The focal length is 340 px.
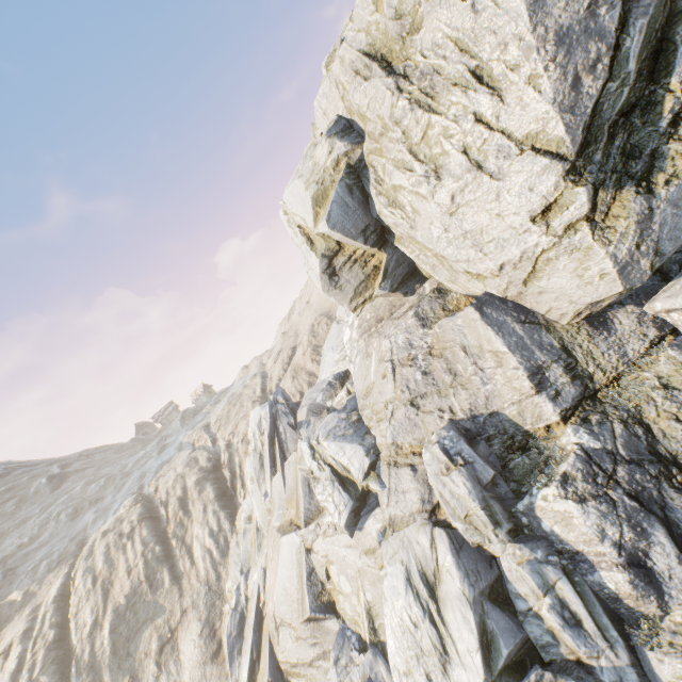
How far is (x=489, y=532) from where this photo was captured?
11.5m

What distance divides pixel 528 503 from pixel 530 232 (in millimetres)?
8900

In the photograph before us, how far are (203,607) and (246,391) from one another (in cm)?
2751

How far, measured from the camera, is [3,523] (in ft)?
201

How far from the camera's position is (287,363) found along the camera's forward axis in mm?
43969

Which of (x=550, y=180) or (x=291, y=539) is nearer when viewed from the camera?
(x=550, y=180)

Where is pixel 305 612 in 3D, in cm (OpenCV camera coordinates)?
(-182, 1379, 1734)

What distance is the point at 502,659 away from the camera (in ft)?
32.8

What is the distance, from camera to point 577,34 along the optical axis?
28.7 ft

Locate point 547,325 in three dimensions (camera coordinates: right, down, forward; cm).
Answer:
(757, -57, 1252)

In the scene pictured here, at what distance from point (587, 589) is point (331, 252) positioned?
16927mm

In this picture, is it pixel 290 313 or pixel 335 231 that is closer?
pixel 335 231

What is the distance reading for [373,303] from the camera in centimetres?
1973

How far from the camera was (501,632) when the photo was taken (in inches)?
408

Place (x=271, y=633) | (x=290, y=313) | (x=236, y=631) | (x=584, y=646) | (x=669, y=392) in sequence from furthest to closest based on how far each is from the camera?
(x=290, y=313)
(x=236, y=631)
(x=271, y=633)
(x=669, y=392)
(x=584, y=646)

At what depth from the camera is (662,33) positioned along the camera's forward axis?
8938mm

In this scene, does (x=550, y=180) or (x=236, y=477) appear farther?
(x=236, y=477)

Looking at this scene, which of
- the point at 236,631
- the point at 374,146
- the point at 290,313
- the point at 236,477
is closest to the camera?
the point at 374,146

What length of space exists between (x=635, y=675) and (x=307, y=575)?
536 inches

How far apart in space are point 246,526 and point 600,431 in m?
24.3

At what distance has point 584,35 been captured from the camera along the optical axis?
8.73 meters

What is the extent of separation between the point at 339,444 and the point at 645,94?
658 inches

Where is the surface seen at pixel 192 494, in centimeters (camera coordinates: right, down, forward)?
(-1481, 1534, 3397)
